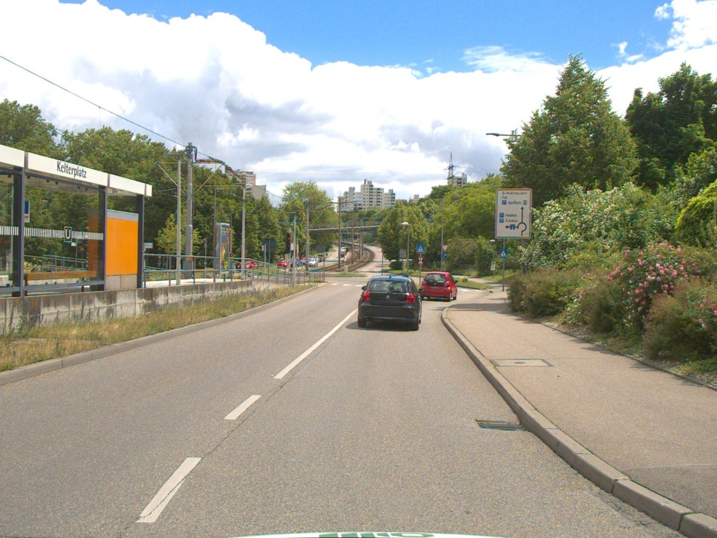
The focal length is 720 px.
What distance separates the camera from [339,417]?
7.58 metres

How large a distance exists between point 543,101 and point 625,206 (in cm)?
755

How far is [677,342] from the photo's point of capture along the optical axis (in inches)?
466

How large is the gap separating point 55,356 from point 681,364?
30.9ft

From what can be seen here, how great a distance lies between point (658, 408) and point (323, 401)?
12.5ft

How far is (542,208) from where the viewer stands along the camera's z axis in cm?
3083

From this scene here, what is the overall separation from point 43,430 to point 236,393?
2758 millimetres

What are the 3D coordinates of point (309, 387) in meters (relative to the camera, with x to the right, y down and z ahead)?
(-0.66, 1.52, 9.74)

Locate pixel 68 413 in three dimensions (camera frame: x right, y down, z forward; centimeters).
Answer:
(-303, 143, 748)

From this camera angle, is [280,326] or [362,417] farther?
[280,326]

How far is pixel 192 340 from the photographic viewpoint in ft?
49.4

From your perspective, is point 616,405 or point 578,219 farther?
point 578,219

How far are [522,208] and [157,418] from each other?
2392 centimetres

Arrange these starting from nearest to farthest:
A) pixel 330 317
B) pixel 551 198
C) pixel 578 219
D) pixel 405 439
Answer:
1. pixel 405 439
2. pixel 330 317
3. pixel 578 219
4. pixel 551 198

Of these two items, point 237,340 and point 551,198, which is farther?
point 551,198

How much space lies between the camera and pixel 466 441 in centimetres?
690

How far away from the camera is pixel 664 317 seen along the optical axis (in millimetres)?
12223

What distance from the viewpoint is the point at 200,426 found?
7054 millimetres

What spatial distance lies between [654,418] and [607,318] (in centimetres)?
872

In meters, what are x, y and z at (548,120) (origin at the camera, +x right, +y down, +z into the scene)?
(8.31, -6.17, 31.82)

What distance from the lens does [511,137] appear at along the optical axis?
32.6 m

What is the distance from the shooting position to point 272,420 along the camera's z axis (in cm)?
739

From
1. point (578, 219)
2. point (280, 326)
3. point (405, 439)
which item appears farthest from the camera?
point (578, 219)
